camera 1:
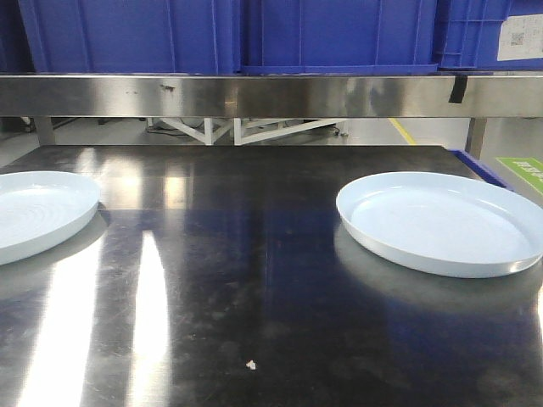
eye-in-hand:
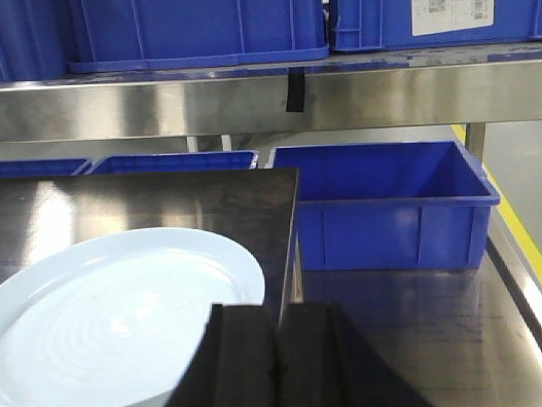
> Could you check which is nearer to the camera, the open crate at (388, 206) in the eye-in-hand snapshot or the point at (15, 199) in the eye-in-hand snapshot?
The point at (15, 199) in the eye-in-hand snapshot
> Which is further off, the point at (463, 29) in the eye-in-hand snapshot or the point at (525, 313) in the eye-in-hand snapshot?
The point at (525, 313) in the eye-in-hand snapshot
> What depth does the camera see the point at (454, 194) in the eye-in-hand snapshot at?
116.4 centimetres
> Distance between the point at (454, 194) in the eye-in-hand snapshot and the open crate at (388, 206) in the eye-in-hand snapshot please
21.6 centimetres
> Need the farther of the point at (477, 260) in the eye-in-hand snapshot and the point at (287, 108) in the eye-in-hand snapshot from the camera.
The point at (477, 260) in the eye-in-hand snapshot
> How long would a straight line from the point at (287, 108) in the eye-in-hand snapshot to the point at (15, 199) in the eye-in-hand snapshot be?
30.7 centimetres
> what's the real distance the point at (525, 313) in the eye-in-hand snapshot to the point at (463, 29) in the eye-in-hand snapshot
57.9 centimetres
